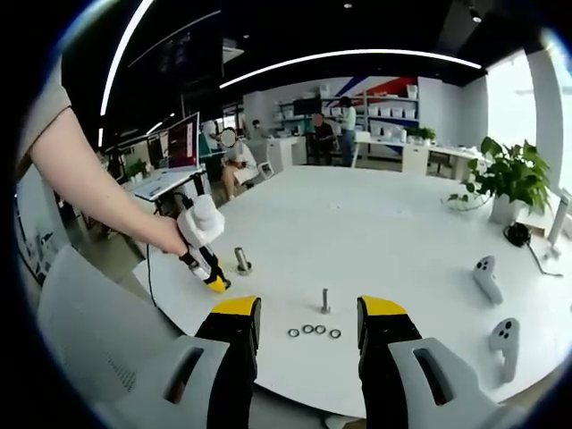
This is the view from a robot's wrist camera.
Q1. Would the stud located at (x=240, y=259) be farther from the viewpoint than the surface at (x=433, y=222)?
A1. no

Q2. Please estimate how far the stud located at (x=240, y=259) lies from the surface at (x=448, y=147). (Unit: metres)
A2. It comes to 3.678 metres.

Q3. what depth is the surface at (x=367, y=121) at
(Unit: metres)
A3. Estimated at 4.556 metres.

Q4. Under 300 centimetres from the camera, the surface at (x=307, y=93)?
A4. no

